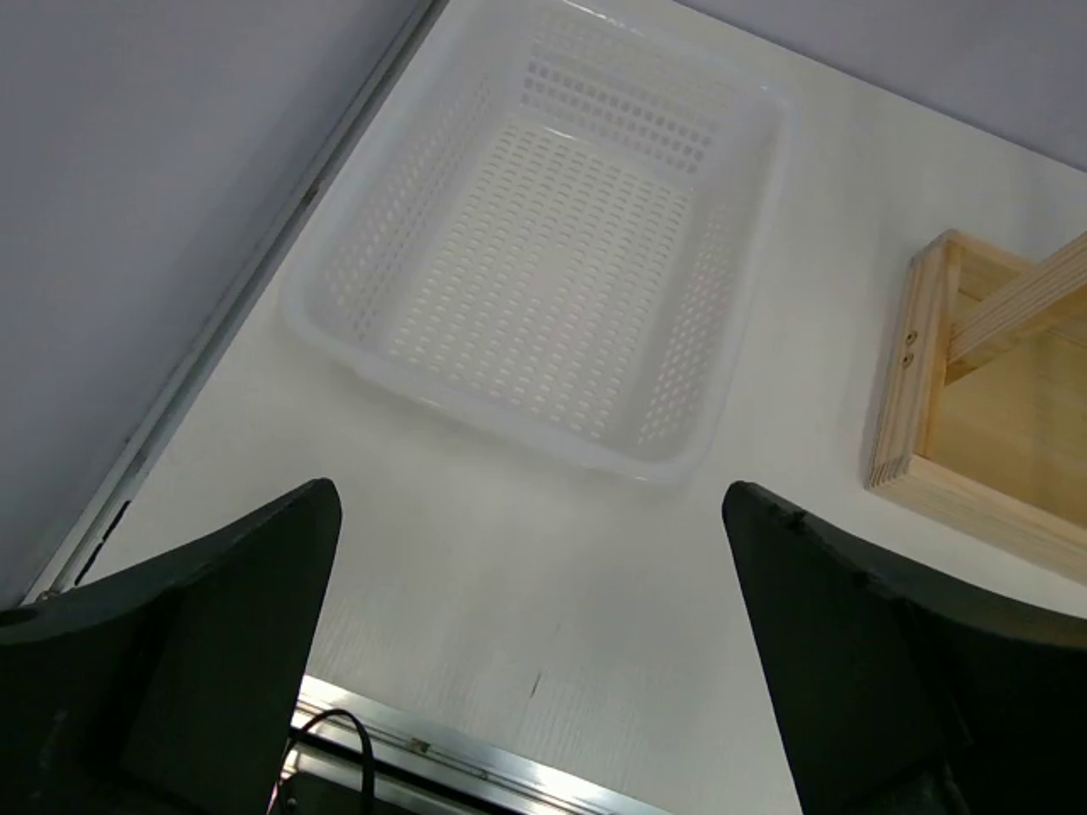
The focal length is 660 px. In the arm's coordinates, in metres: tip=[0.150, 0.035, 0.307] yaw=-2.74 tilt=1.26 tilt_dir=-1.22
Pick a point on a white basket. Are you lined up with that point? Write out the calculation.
White basket: pixel (527, 255)
Spot straight below the gripper: (465, 616)
Offset right in the picture ≈ 0.033 m
Offset up in the picture ≈ 0.276 m
Picture right, in the arm's axes = (cos(yaw), sin(yaw)) = (cos(-2.74), sin(-2.74)) = (-0.920, -0.391)
Picture up, in the arm's axes = (-sin(yaw), cos(yaw)) = (0.391, -0.920)
Move = offset right × picture right + offset up × picture up = 0.033 × (-0.920, -0.391) + 0.276 × (0.391, -0.920) = (0.078, -0.267) m
Target = tip + move = (0.150, 0.035) + (0.078, -0.267) = (0.228, -0.232) m
Distance to move = √(0.078² + (-0.267)²) = 0.278 m
Lined up (within 0.02 m)? 0.278 ≥ 0.02, so no
